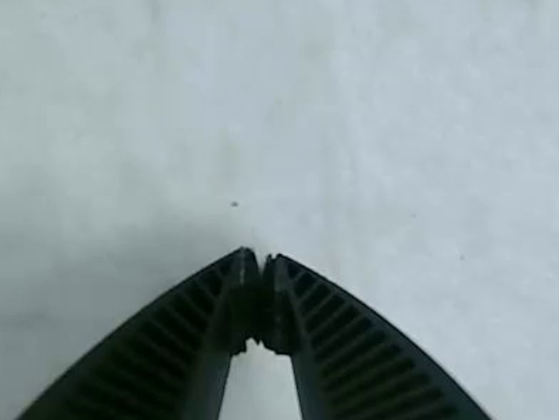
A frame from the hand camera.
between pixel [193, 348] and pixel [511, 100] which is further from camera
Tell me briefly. Of pixel [193, 348] and pixel [511, 100], the more remote from the camera is pixel [511, 100].
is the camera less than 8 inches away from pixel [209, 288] Yes
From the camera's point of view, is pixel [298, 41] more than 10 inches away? No
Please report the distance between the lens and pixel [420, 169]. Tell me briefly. Looking through the camera, pixel [420, 169] is about 5.4 inches away.
